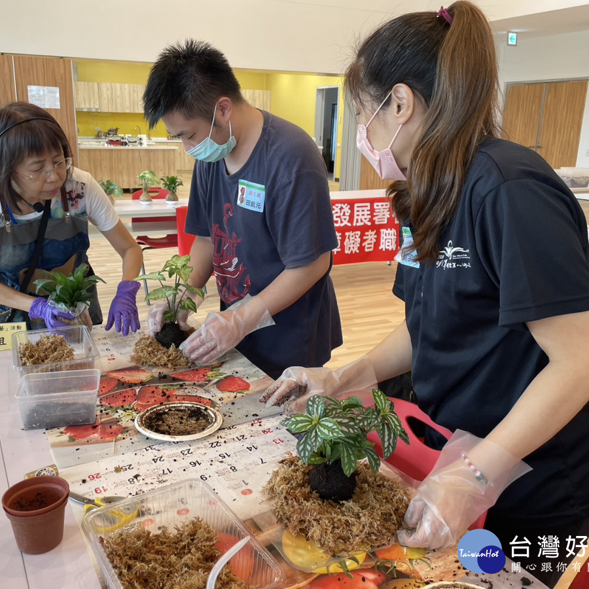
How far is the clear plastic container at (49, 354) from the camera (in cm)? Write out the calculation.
Edges: (12, 354), (96, 346)
Physical size across the view ≈ 21.7 cm
Apparent size = √((96 − 12)² + (354 − 346)²) = 84 px
Focal length ≈ 550 px
Depth = focal length × physical size / apparent size = 550 × 21.7 / 84 = 142.1 cm
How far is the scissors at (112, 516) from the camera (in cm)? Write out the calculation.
Edges: (69, 501), (138, 507)
Physical size across the view ≈ 10.6 cm
Apparent size = √((138 − 69)² + (507 − 501)²) = 69 px
Depth = focal length × physical size / apparent size = 550 × 10.6 / 69 = 84.5 cm
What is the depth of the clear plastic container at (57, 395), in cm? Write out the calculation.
Edges: (15, 396), (98, 390)
Physical size across the view ≈ 17.9 cm
Apparent size = √((98 − 15)² + (396 − 390)²) = 83 px
Depth = focal length × physical size / apparent size = 550 × 17.9 / 83 = 118.6 cm
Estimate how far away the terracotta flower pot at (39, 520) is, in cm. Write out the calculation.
Edges: (35, 476), (35, 555)
Physical size across the view ≈ 11.9 cm
Apparent size = 555 − 476 = 79 px
Depth = focal length × physical size / apparent size = 550 × 11.9 / 79 = 82.8 cm
